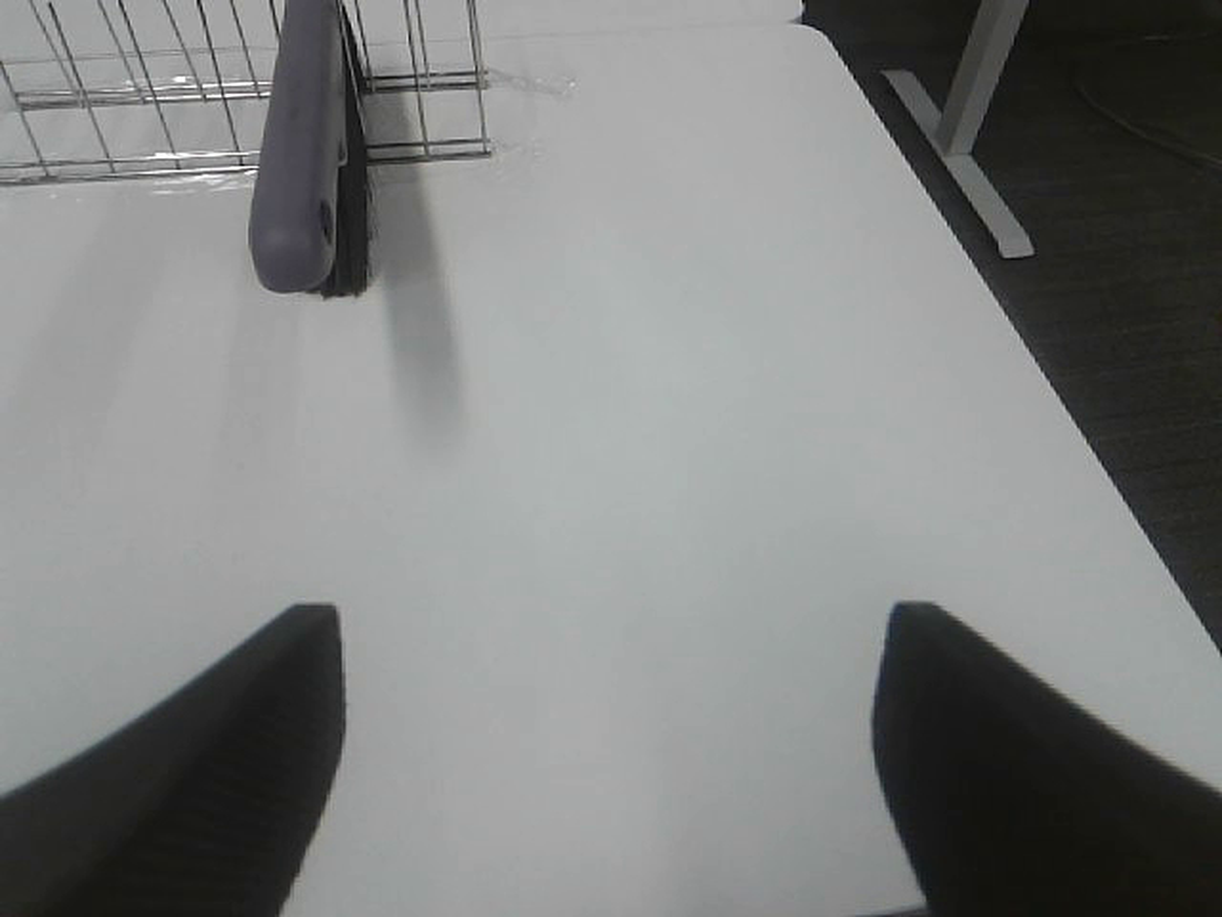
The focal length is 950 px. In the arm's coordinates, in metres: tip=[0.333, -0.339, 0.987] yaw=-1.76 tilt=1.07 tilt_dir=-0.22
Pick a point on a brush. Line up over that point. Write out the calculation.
Brush: at (308, 151)
Spot straight below the gripper: below the picture
Gap right in the picture ~ -0.103 m
Gap up in the picture ~ 0.263 m
Picture right, in the arm's axes = (cos(yaw), sin(yaw)) = (cos(-1.76), sin(-1.76)) = (-0.188, -0.982)
Picture up, in the arm's axes = (-sin(yaw), cos(yaw)) = (0.982, -0.188)
Move = gap right * picture right + gap up * picture up = -0.103 * (-0.188, -0.982) + 0.263 * (0.982, -0.188) = (0.278, 0.052) m
Target = tip + move = (0.333, -0.339) + (0.278, 0.052) = (0.611, -0.287) m
Distance to move = sqrt(0.278**2 + 0.052**2) = 0.283 m
Lined up before the move (within 0.02 m)? 0.283 >= 0.02, so no
